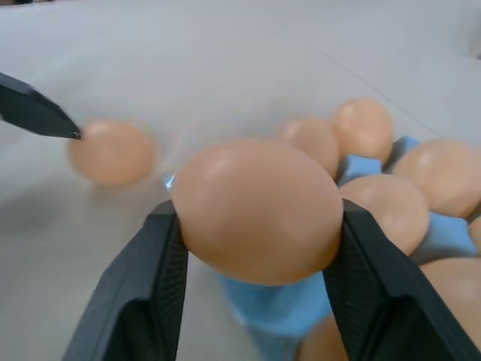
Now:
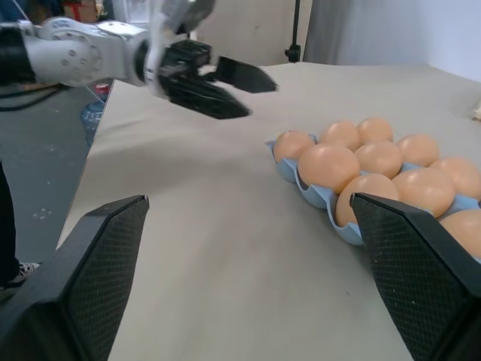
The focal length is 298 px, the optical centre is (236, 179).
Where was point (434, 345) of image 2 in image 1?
on the gripper
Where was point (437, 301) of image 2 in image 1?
on the gripper
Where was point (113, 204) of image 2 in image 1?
on the gripper
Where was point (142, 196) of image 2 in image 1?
on the gripper
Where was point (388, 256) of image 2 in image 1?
on the gripper
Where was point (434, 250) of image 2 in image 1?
on the gripper
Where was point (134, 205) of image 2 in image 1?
on the gripper
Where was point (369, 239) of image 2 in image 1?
on the gripper
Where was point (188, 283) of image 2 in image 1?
out of view
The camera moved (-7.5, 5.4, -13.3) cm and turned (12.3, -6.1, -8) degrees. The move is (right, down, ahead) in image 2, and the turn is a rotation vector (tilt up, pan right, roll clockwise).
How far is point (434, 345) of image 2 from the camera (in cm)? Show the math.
Same point in image 1: it moves with the camera, so can't triangulate
Estimated depth ≈ 6.2 cm
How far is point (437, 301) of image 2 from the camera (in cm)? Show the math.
Same point in image 1: it moves with the camera, so can't triangulate
Estimated depth ≈ 6.2 cm
